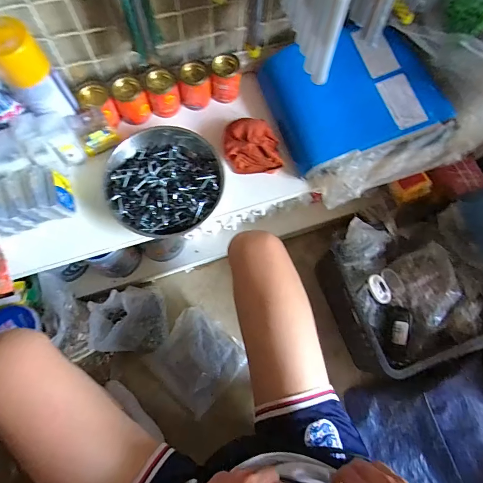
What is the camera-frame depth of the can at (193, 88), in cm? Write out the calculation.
Edges: (191, 61), (198, 110)
Real span across the line of sight ≈ 9.2 cm
Apparent span = √((198 - 191)² + (110 - 61)²) = 49 px
Focal length ≈ 320 px
Depth = focal length × real span / apparent span = 320 × 9.2 / 49 = 60.1 cm
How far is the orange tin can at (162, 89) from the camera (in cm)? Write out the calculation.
Edges: (156, 67), (169, 117)
Real span across the line of sight ≈ 9.4 cm
Apparent span = √((169 - 156)² + (117 - 67)²) = 52 px
Depth = focal length × real span / apparent span = 320 × 9.4 / 52 = 57.8 cm
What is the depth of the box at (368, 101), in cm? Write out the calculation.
Edges: (273, 117), (422, 61)
Real span across the line of sight ≈ 28.6 cm
Apparent span = √((422 - 273)² + (117 - 61)²) = 159 px
Depth = focal length × real span / apparent span = 320 × 28.6 / 159 = 57.6 cm
